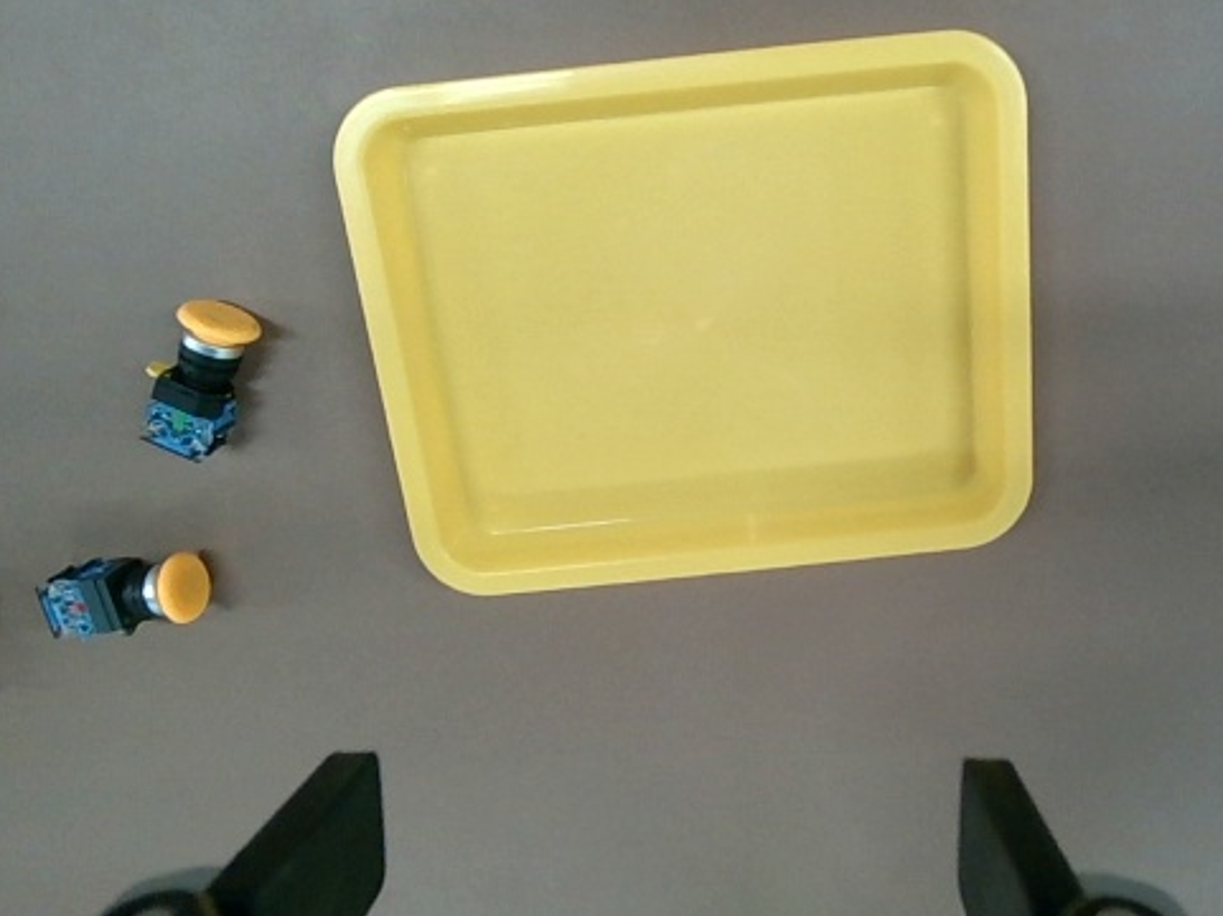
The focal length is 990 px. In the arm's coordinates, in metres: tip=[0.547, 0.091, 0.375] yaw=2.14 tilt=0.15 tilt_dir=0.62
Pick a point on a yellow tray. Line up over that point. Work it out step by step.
Yellow tray: pixel (700, 306)
Going straight down, the gripper lands at: (714, 351)
Gap right in the picture ≈ -0.007 m
Gap up in the picture ≈ 0.025 m
Picture right, in the arm's axes = (cos(yaw), sin(yaw)) = (cos(2.14), sin(2.14)) = (-0.539, 0.842)
Picture up, in the arm's axes = (-sin(yaw), cos(yaw)) = (-0.842, -0.539)
Move = gap right × picture right + gap up × picture up = -0.007 × (-0.539, 0.842) + 0.025 × (-0.842, -0.539) = (-0.017, -0.019) m
Goal = tip + move = (0.547, 0.091) + (-0.017, -0.019) = (0.530, 0.072) m
Length of the move = √((-0.017)² + (-0.019)²) = 0.025 m
Lined up before the move (within 0.02 m)? 0.025 ≥ 0.02, so no
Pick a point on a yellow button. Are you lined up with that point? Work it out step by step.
Yellow button: pixel (219, 324)
Going straight down, the gripper lands at: (714, 351)
Gap right in the picture ≈ -0.250 m
Gap up in the picture ≈ 0.023 m
Picture right, in the arm's axes = (cos(yaw), sin(yaw)) = (cos(2.14), sin(2.14)) = (-0.539, 0.842)
Picture up, in the arm's axes = (-sin(yaw), cos(yaw)) = (-0.842, -0.539)
Move = gap right × picture right + gap up × picture up = -0.250 × (-0.539, 0.842) + 0.023 × (-0.842, -0.539) = (0.115, -0.223) m
Goal = tip + move = (0.547, 0.091) + (0.115, -0.223) = (0.662, -0.132) m
Length of the move = √(0.115² + (-0.223)²) = 0.251 m
Lined up (within 0.02 m)? 0.251 ≥ 0.02, so no
